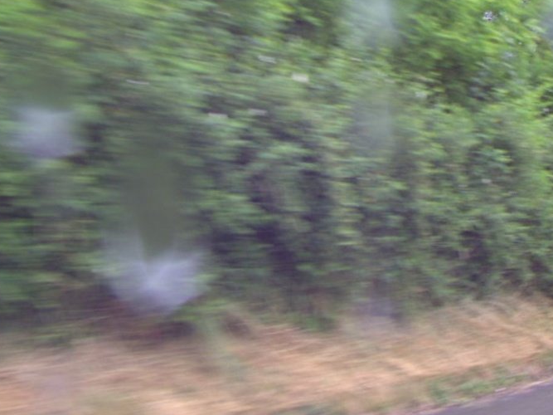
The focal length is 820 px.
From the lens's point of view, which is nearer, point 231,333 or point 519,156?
point 231,333

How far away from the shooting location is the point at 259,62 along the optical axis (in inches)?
288

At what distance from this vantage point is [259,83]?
6.50m

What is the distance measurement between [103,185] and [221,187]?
3.47 ft

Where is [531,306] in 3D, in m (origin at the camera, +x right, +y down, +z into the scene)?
(2.96, 1.11, 9.66)

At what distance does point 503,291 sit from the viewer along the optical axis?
31.0 feet

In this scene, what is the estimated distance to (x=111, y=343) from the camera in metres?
5.57

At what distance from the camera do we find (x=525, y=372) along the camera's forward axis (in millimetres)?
7898

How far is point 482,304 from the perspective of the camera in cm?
885

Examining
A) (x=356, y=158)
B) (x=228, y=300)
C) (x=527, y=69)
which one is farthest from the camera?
(x=527, y=69)

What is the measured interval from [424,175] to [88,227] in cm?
354

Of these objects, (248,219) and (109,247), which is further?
(248,219)

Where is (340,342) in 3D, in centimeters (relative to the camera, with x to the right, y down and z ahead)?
(53, 108, 685)

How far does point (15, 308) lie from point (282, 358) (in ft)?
7.10

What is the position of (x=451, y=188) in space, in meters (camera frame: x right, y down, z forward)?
(1.71, -0.17, 8.17)

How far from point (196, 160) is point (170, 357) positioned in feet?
4.46

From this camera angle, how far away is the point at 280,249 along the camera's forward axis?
7.25 m

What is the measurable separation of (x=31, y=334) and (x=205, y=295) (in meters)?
1.37

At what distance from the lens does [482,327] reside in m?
8.36

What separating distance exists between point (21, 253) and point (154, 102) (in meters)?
1.41

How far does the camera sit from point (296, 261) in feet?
23.2

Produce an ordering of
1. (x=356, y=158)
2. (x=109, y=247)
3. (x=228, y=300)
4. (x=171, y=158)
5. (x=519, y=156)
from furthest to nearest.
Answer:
(x=519, y=156), (x=356, y=158), (x=228, y=300), (x=171, y=158), (x=109, y=247)

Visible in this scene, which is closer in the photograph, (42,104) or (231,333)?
(42,104)
